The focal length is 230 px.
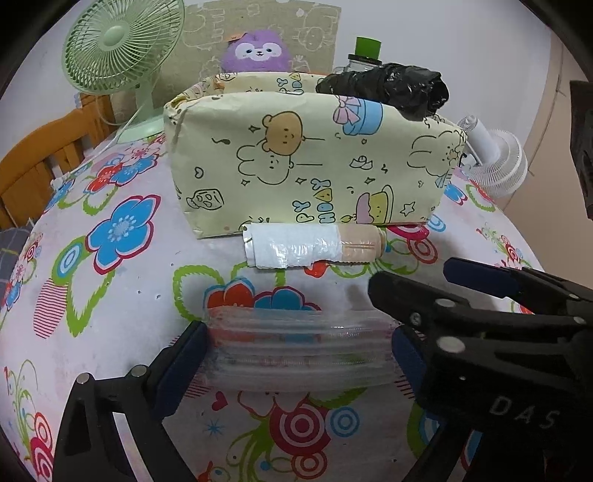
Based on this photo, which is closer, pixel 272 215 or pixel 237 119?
pixel 237 119

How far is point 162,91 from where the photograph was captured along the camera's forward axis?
35.7 centimetres

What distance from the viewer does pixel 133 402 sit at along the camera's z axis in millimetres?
48

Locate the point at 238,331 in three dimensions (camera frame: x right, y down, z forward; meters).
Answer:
(-0.032, 0.038, 0.113)

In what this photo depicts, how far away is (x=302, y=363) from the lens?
110mm

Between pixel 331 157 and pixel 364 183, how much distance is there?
0.107 feet

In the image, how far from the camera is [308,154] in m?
0.11

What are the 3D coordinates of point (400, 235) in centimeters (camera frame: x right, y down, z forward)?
(8.5, -1.9, 17.7)

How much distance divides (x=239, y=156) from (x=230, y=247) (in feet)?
0.22

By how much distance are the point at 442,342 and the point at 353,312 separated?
8.3 cm

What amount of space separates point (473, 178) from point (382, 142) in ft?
2.26

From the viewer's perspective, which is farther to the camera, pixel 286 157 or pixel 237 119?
pixel 286 157

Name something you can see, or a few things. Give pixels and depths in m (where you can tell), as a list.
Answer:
- wooden chair (41, 156)
- cream cartoon-print box (308, 167): 0.118 m
- white fan (497, 159)
- green fan (119, 48)
- purple plush (256, 52)
- green lid (368, 48)

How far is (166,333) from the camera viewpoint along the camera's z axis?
11.0 cm

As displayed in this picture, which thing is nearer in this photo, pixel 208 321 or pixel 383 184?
pixel 208 321

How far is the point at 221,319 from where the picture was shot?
0.385 ft

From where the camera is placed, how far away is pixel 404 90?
3.48 inches

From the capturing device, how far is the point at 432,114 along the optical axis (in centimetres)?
10.2
